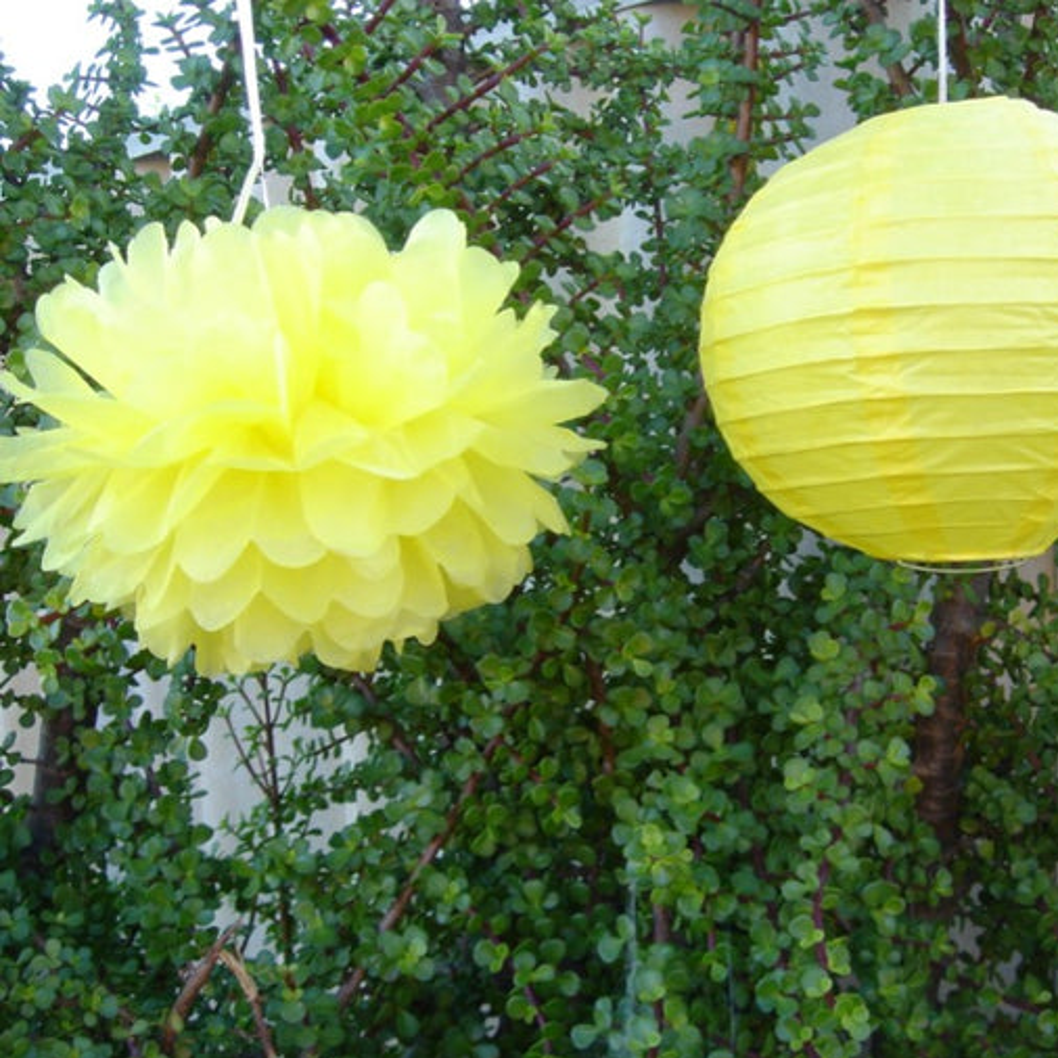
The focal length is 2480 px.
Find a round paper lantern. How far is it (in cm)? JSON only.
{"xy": [952, 333], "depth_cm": 110.1}
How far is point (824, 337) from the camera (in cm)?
113.0
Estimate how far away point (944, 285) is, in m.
1.102
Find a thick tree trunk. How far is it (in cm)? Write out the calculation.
Location: (948, 703)
Edges: (944, 847), (962, 576)
Apparent size = sqrt((962 - 944)^2 + (847 - 576)^2) = 272 px
Real size: about 17.1 cm
Depth = focal length * real size / apparent size = 2480 * 17.1 / 272 = 155.9 cm
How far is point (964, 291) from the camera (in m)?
1.101
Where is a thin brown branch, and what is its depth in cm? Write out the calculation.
Location: (421, 868)
Edges: (339, 1006), (502, 734)
Apparent size = sqrt((502 - 339)^2 + (1006 - 734)^2) = 317 px
Real size: about 18.1 cm
Depth = focal length * real size / apparent size = 2480 * 18.1 / 317 = 141.6 cm
